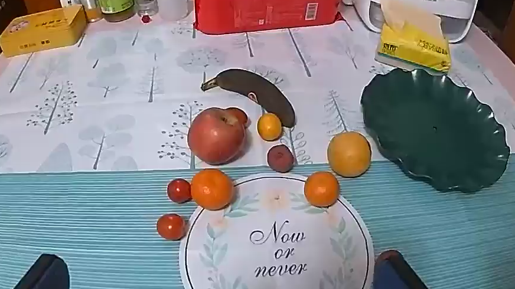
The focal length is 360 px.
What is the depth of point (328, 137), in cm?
46.4
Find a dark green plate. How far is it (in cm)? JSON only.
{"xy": [427, 124], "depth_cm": 46.1}
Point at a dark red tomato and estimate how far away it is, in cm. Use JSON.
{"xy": [171, 225], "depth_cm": 36.5}
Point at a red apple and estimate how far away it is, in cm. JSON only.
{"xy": [217, 135], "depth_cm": 40.7}
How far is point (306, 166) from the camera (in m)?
0.434
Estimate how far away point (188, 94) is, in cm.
53.7
